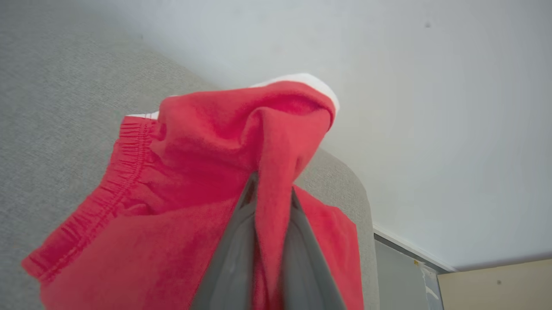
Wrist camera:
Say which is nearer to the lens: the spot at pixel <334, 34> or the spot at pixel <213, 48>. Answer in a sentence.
Weighing the spot at pixel <334, 34> against the spot at pixel <213, 48> for camera distance, the nearer is the spot at pixel <334, 34>.
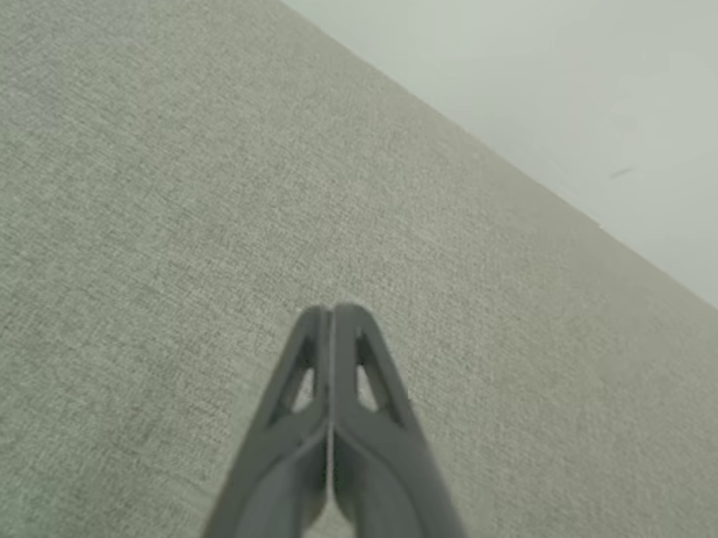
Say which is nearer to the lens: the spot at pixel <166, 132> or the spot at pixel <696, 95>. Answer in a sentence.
Weighing the spot at pixel <166, 132> against the spot at pixel <696, 95> for camera distance, the nearer is the spot at pixel <166, 132>.
